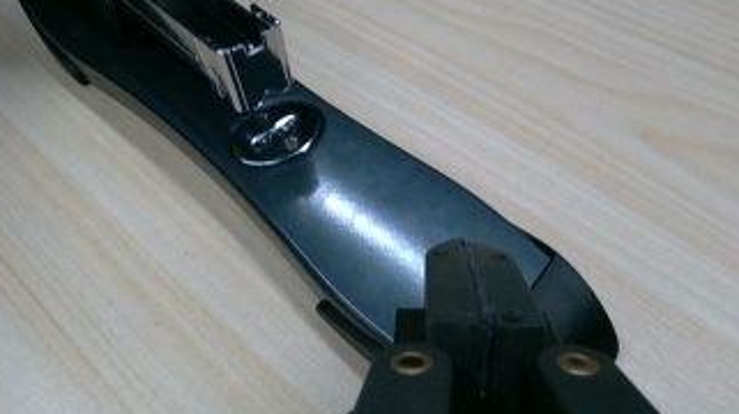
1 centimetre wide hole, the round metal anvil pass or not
no
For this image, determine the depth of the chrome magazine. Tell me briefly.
Looks like 12.2 centimetres.
